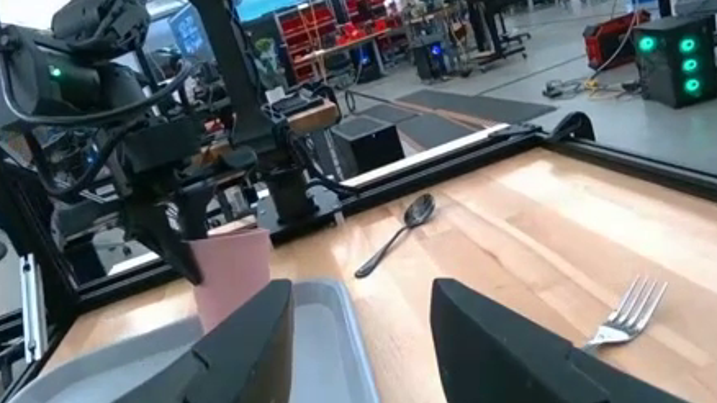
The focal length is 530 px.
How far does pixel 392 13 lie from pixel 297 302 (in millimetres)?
5529

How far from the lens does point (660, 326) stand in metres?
0.37

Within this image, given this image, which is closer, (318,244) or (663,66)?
(318,244)

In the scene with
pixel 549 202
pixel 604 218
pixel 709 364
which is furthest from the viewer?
pixel 549 202

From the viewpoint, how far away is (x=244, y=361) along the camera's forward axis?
66mm

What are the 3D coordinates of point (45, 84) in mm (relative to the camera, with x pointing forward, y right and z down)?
(380, -238, -89)

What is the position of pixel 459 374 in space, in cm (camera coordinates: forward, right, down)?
(9.1, 1.7, 3.0)

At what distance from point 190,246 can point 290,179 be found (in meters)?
0.34

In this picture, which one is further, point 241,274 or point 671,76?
point 671,76

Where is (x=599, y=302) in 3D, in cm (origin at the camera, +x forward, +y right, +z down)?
(41.1, 18.4, 7.7)

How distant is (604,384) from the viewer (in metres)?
0.06

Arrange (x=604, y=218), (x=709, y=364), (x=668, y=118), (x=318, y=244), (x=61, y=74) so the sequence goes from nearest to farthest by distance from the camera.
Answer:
(x=709, y=364) < (x=61, y=74) < (x=604, y=218) < (x=318, y=244) < (x=668, y=118)

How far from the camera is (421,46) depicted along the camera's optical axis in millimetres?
5802

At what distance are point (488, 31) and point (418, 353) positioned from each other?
5.78m

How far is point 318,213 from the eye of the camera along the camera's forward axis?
0.76 m

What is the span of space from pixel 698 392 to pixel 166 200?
0.39 m

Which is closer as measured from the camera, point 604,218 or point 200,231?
point 200,231

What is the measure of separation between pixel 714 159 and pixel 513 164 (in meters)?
2.31

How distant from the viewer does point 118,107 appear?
0.42 meters

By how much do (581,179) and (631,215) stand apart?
0.13 m

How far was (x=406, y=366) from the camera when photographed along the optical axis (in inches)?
15.92

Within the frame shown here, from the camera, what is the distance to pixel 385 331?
1.502 feet

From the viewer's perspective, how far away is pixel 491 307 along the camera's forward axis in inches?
3.51
